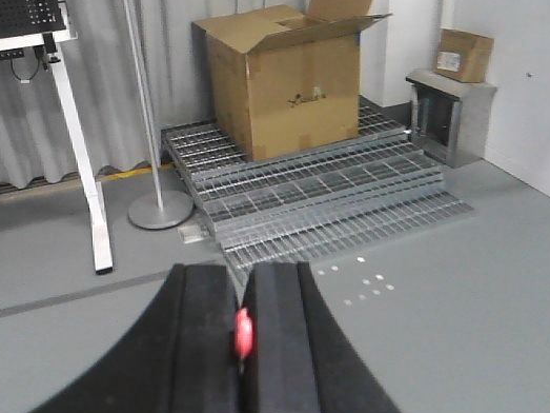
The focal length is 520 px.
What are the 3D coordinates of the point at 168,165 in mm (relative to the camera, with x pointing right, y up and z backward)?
(-510, 194, -2457)

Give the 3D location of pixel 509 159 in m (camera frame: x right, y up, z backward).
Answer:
(0.999, 0.204, -2.300)

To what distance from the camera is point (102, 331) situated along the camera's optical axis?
1584mm

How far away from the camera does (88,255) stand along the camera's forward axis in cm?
189.8

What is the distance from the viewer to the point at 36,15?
138.6 cm

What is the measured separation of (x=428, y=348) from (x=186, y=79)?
1.583m

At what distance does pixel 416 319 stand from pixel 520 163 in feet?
3.380

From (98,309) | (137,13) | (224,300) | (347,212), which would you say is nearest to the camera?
(224,300)

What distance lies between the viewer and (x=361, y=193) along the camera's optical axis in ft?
6.510

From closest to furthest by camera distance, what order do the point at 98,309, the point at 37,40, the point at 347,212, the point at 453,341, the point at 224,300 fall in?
the point at 224,300 < the point at 37,40 < the point at 453,341 < the point at 98,309 < the point at 347,212

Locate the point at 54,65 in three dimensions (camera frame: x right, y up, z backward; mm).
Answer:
(-726, 461, -1643)

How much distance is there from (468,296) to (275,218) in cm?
66.7

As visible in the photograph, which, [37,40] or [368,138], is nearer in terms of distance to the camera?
[37,40]

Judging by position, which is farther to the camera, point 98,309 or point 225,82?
point 225,82

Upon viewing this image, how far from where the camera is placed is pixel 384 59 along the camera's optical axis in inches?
101.86

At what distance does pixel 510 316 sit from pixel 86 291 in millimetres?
1320

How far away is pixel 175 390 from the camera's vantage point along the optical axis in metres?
0.083

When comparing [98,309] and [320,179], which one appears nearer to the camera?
[98,309]

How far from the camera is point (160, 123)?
7.975ft

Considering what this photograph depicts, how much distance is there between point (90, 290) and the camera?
1.737 meters

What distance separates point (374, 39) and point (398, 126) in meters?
0.574

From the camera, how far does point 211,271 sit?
119 mm

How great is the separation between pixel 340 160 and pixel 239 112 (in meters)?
0.461
